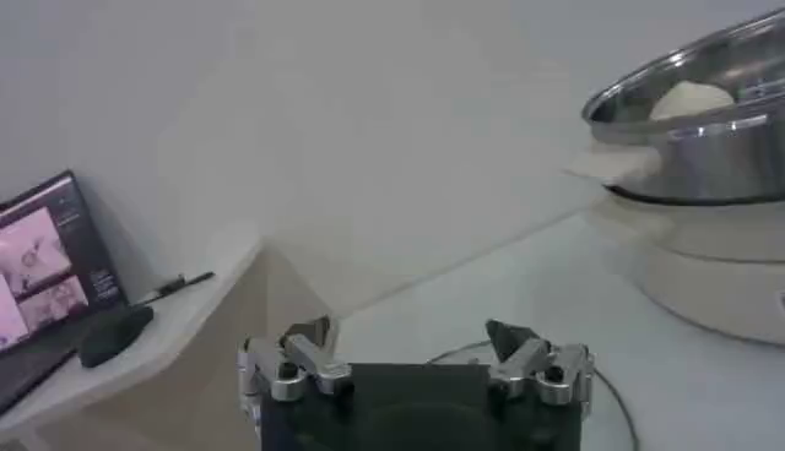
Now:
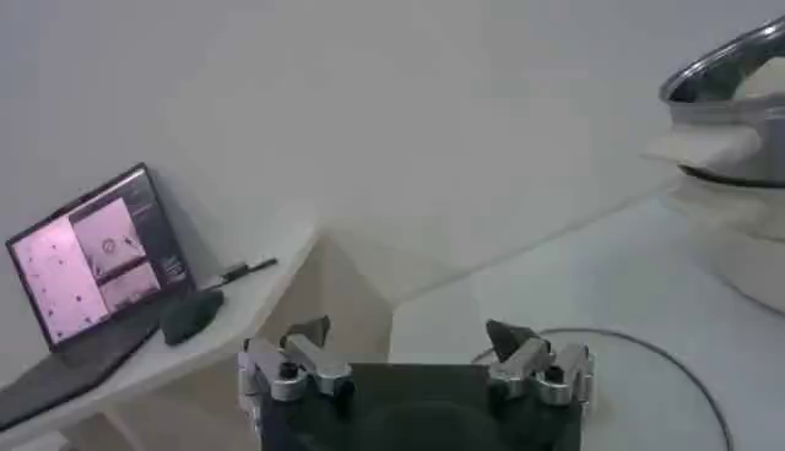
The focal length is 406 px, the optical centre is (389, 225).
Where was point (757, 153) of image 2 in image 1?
[659, 173]
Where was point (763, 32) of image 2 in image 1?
[671, 59]
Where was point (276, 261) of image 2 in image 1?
[213, 274]
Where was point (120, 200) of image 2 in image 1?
[44, 210]
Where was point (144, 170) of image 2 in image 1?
[71, 179]
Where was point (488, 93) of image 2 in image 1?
[431, 107]
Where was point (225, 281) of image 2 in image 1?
[158, 295]
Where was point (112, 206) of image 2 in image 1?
[34, 216]
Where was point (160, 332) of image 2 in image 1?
[76, 354]
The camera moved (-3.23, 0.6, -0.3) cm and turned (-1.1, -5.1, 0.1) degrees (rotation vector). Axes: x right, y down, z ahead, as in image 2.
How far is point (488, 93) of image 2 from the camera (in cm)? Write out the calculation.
Match in image 1: (431, 107)
Lens distortion: small
Corrected for the turn = (431, 107) rotated by (1.1, 5.1, -0.1) degrees = (468, 97)
Disparity in x = 468 - 488 = -20 px
Pixels from centre = 468 - 389 = 79 px
Depth = (focal length × move right - pixels from centre × move ahead) / disparity = (406 × (-3.23) - 79 × (-0.3)) / (-20) = (-1311.38 - (-23.7)) / (-20) = -1287.68 / (-20) = 64.4 cm
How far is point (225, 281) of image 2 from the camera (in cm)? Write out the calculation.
Match in image 1: (158, 295)
Lens distortion: small
Corrected for the turn = (158, 295) rotated by (1.1, 5.1, -0.1) degrees = (204, 284)
Disparity in x = 204 - 225 = -21 px
Pixels from centre = 204 - 389 = -185 px
Depth = (focal length × move right - pixels from centre × move ahead) / disparity = (406 × (-3.23) - (-185) × (-0.3)) / (-21) = (-1311.38 - 55.5) / (-21) = -1366.88 / (-21) = 65.1 cm
